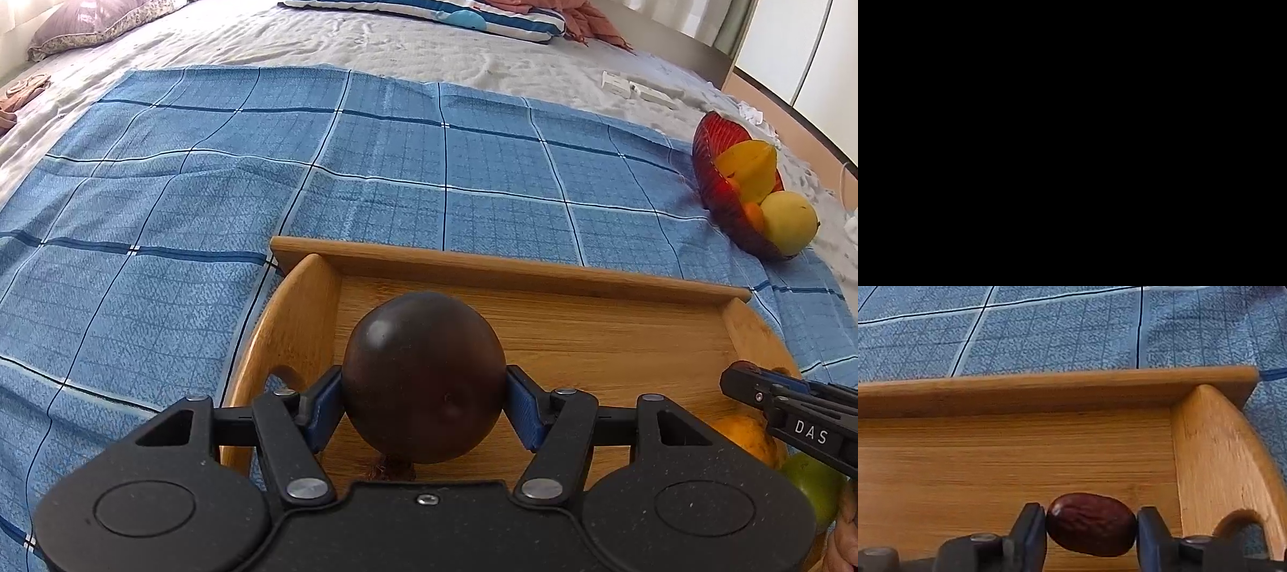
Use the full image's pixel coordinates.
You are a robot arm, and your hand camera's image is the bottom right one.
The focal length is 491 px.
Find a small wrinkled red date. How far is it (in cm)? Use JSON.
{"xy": [1092, 524], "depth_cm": 12.8}
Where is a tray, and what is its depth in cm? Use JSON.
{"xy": [941, 465], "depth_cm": 21.7}
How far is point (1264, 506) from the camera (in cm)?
15.5
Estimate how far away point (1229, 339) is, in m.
0.282
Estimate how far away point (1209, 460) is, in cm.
19.1
